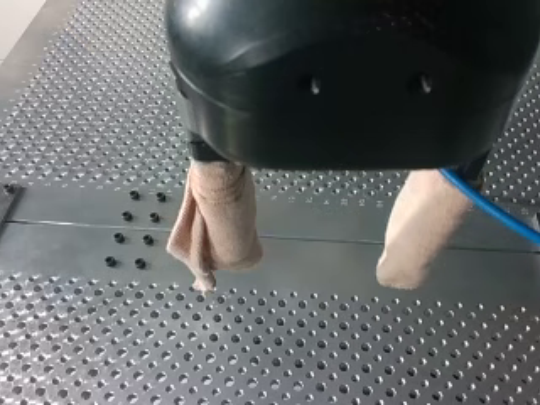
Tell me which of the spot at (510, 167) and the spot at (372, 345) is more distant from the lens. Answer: The spot at (510, 167)
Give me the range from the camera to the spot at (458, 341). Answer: 18.1 inches
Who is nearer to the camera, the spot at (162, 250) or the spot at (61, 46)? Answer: The spot at (162, 250)
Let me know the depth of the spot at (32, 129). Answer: 26.4 inches
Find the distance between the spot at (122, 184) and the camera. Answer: 23.8 inches
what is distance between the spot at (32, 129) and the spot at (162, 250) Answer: 10.6 inches
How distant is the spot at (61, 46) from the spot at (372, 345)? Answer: 24.9 inches
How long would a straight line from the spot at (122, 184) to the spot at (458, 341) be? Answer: 15.8 inches
